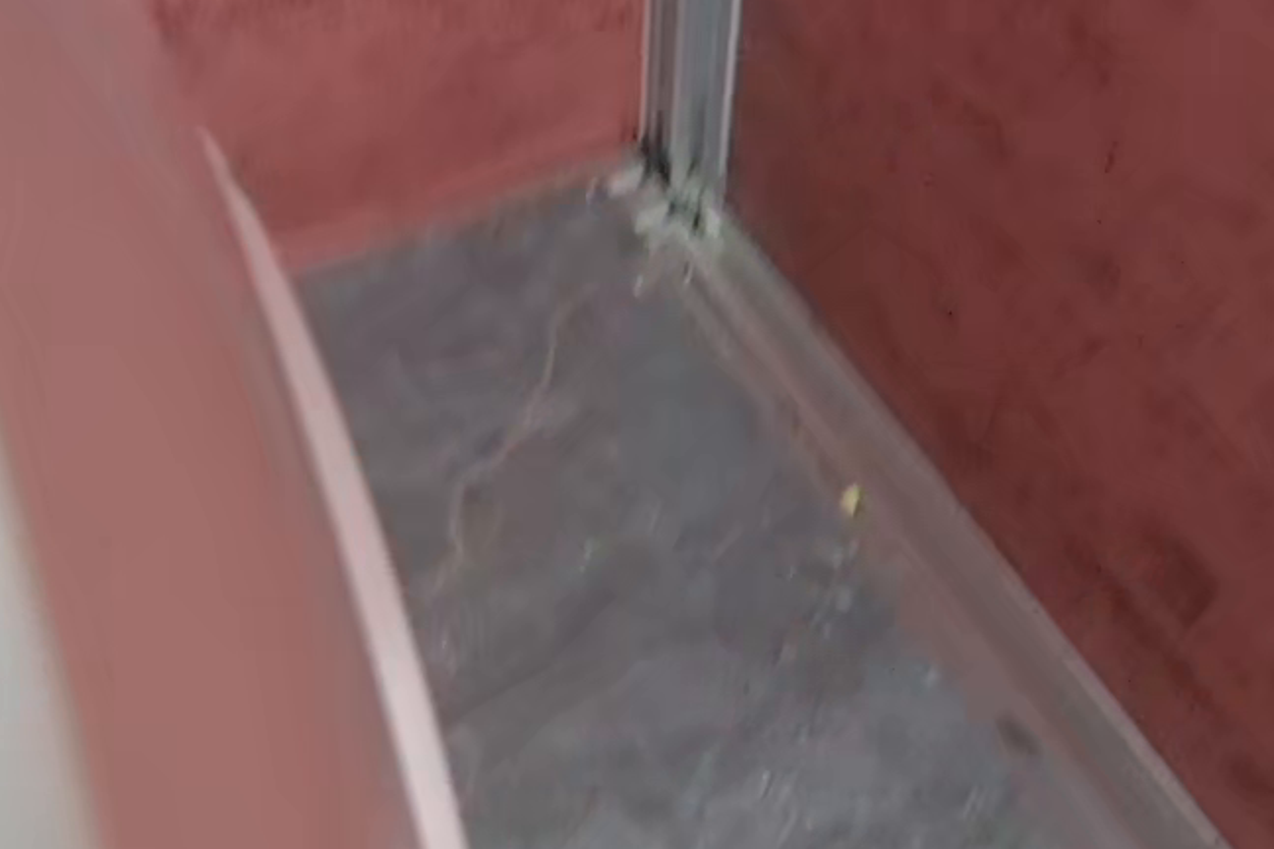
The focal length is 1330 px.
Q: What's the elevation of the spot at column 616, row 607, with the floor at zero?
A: 0.0 inches.
